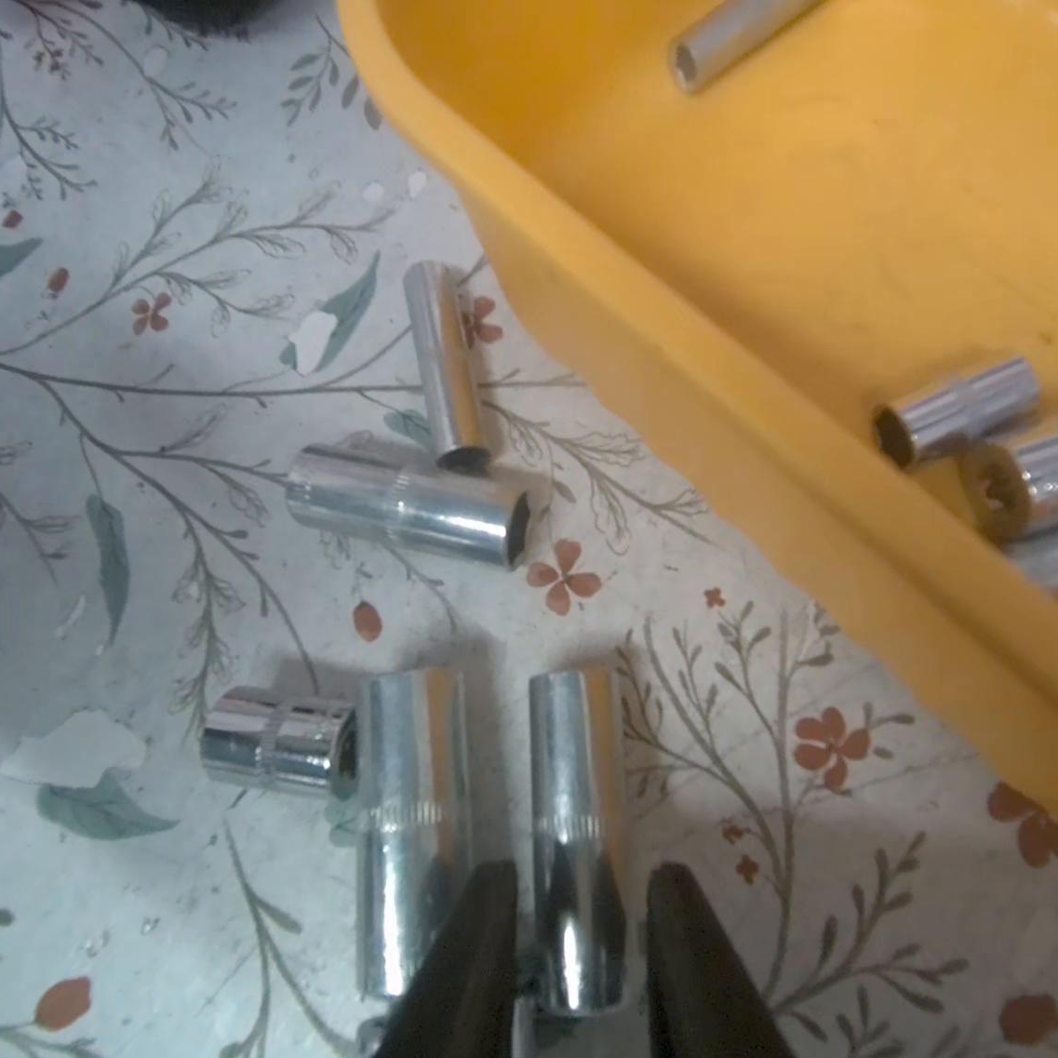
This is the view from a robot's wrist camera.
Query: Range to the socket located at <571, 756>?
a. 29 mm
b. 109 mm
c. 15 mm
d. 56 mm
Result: b
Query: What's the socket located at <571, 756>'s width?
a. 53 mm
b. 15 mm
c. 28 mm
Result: b
